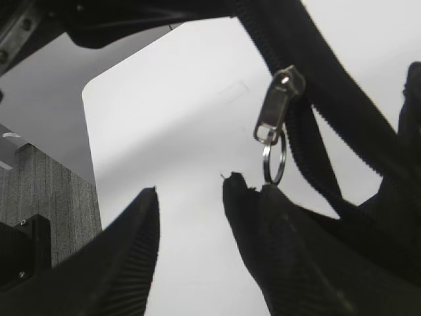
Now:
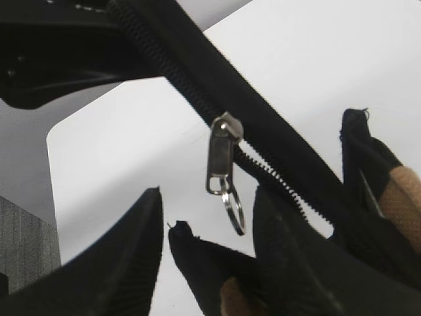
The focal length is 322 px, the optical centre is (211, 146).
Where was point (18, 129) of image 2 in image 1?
[55, 83]
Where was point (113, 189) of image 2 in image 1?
[148, 145]
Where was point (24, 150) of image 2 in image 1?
[59, 105]
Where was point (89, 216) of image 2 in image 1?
[125, 170]
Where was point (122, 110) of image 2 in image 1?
[157, 68]
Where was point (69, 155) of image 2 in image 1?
[105, 110]
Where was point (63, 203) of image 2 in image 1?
[100, 156]
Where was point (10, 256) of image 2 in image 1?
[42, 207]
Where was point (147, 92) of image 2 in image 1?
[182, 50]
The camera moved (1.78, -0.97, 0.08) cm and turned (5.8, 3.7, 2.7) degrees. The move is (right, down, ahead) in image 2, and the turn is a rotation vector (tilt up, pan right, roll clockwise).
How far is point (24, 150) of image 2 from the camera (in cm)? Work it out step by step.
Match in image 1: (59, 105)
Lens distortion: small
Without the rotation = (59, 105) rotated by (-5.8, -3.7, -2.7) degrees = (33, 145)
Shift in x = 33 - 24 = 9 px, too small to triangulate
Depth ≈ 63.6 cm
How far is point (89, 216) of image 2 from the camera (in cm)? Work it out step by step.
Match in image 1: (125, 170)
Lens distortion: small
Without the rotation = (125, 170) rotated by (-5.8, -3.7, -2.7) degrees = (103, 209)
Shift in x = 103 - 89 = 14 px
Pixels from centre = 103 - 211 = -108 px
Depth = (focal length · move right - pixels from centre · move ahead) / shift = (322 · 1.78 - (-108) · 0.08) / 14 = (573.16 - (-8.64)) / 14 = 581.8 / 14 = 41.6 cm
